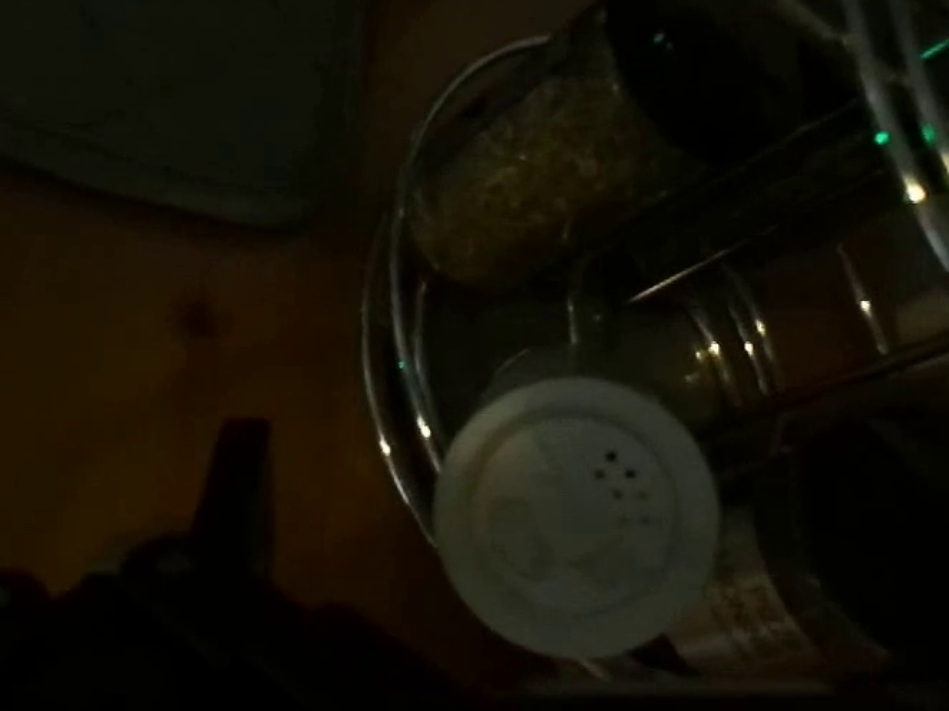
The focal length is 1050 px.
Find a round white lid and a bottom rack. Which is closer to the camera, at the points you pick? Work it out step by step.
Round white lid: pixel (576, 518), depth ≈ 17.4 cm
Bottom rack: pixel (382, 402), depth ≈ 23.8 cm
Comparison: 17.4 < 23.8
Closer: round white lid
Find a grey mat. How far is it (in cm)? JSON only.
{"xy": [125, 42], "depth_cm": 25.2}
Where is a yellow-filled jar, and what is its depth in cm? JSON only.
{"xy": [535, 178], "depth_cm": 21.5}
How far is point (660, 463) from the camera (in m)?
0.173
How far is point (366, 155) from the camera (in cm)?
28.9
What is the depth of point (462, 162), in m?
0.229
